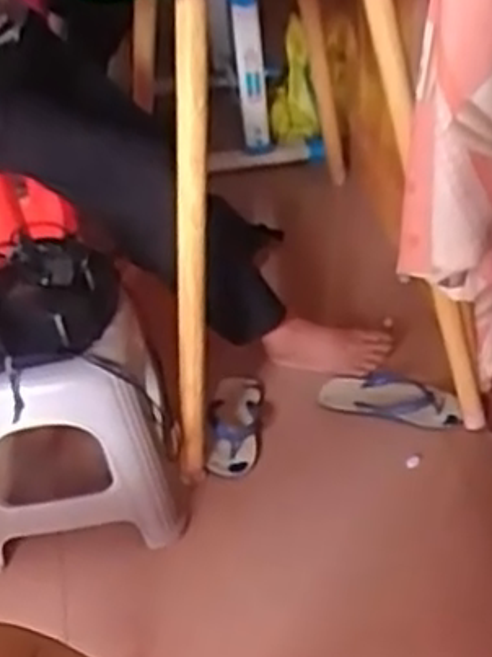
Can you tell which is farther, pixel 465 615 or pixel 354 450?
pixel 354 450

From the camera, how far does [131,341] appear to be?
4.666 feet

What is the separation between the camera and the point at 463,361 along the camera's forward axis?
157.9 cm

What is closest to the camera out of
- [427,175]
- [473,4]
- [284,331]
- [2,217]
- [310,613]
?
[473,4]

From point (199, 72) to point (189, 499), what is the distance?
62.5cm

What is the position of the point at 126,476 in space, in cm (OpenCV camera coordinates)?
(-16.4, 20.7, 141.0)

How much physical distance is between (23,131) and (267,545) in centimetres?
68.4

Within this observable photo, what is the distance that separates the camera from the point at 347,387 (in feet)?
5.682

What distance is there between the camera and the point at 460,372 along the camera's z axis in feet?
5.328

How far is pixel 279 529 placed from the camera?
1.534 metres

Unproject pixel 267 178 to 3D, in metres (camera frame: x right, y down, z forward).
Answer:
(0.056, -0.338, 2.402)

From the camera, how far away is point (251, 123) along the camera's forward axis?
247.5 centimetres

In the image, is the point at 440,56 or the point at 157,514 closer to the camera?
the point at 440,56

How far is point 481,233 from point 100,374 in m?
0.512

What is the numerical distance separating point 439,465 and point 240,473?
31.6cm

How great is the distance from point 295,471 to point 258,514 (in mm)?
109

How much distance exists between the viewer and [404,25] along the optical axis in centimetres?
133.7

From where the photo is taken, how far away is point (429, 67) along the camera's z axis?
126.2 cm

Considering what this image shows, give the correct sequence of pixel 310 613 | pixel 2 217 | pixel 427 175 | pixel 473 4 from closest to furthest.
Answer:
pixel 473 4 < pixel 427 175 < pixel 310 613 < pixel 2 217

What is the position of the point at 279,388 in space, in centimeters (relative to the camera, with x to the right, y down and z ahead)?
(5.9, 10.6, 174.7)

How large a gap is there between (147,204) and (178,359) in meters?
0.273

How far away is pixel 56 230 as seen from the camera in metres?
1.509

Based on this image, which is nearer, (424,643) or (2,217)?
(424,643)
